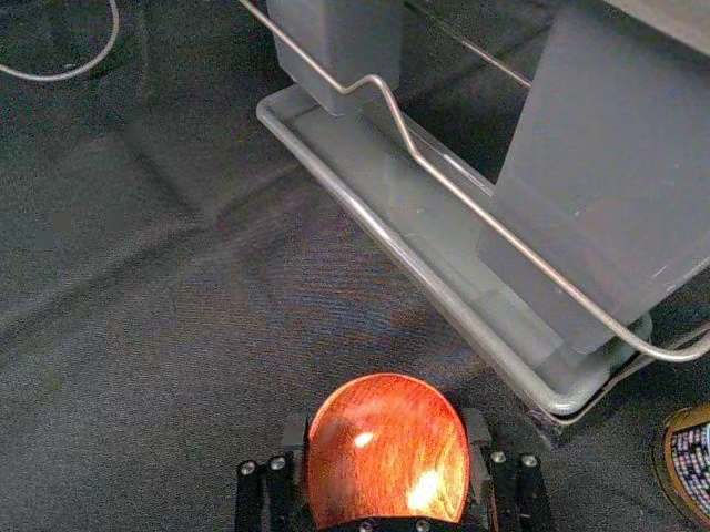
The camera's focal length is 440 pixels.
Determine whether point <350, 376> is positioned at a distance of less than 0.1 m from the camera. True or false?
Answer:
false
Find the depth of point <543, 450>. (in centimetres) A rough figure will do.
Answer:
18 cm, roughly.
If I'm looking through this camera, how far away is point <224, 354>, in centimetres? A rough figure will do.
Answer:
21 cm, roughly.
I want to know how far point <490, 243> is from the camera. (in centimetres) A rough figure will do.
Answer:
About 17 cm from the camera.
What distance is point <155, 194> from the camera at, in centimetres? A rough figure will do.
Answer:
25 cm, roughly.
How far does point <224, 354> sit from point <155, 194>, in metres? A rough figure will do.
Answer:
Around 0.11 m, point to point.
